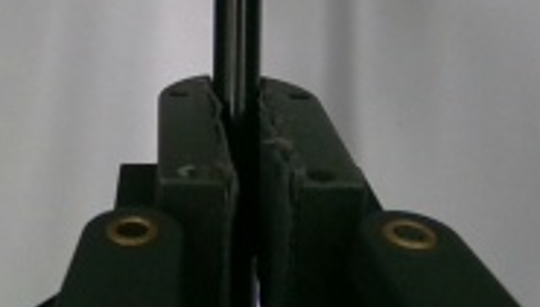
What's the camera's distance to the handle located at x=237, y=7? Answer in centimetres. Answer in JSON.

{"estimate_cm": 9.4}

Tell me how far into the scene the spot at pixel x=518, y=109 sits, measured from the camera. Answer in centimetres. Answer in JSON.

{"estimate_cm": 20.0}

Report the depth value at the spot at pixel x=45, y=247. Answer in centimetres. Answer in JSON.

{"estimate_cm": 17.1}

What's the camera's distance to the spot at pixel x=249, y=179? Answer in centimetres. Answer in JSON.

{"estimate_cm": 9.1}

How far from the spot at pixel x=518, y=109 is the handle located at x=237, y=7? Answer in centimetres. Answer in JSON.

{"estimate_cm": 13.0}

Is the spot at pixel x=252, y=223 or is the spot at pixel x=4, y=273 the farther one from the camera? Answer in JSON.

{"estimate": "spot at pixel x=4, y=273"}

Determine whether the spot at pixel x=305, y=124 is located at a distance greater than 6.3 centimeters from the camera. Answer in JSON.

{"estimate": true}

